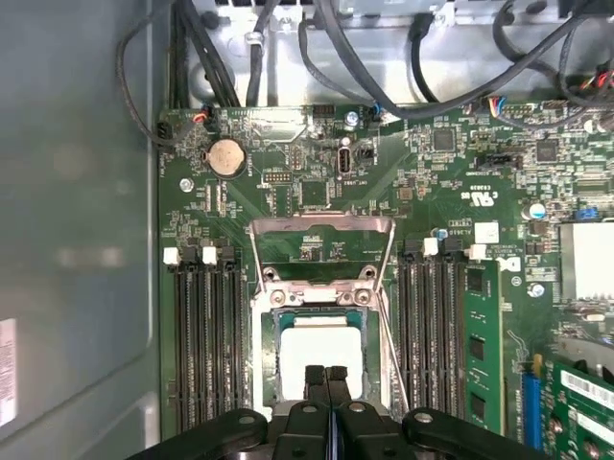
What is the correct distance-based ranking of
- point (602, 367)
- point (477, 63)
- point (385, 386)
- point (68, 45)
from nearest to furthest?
point (68, 45)
point (602, 367)
point (385, 386)
point (477, 63)

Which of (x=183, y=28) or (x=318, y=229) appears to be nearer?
(x=318, y=229)

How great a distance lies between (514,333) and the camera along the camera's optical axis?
0.690ft

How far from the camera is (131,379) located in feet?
0.606

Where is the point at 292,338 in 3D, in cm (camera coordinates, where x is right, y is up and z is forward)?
(-0.7, -5.6, 20.4)

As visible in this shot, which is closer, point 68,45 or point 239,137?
point 68,45

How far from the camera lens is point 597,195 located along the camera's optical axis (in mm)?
211

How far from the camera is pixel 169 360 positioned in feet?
0.695

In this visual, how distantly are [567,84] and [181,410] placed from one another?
291 millimetres

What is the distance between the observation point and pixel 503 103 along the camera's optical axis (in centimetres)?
19.6

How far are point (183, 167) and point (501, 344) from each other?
188 millimetres

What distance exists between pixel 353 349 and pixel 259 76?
6.67 inches

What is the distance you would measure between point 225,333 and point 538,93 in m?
0.232

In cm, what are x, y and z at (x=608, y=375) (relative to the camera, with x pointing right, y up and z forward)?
(12.7, -5.9, 15.8)

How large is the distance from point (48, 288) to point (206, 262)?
7.8 cm

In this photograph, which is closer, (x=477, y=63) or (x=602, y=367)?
(x=602, y=367)

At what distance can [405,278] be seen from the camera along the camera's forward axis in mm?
210

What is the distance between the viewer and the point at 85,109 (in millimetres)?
151

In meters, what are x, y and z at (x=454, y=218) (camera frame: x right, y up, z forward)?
(0.084, 0.009, 0.213)

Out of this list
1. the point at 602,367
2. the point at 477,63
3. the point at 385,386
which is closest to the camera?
the point at 602,367

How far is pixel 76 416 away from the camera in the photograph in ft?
0.463

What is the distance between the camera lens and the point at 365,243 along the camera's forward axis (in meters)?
0.213

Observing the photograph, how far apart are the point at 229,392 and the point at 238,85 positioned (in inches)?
7.13
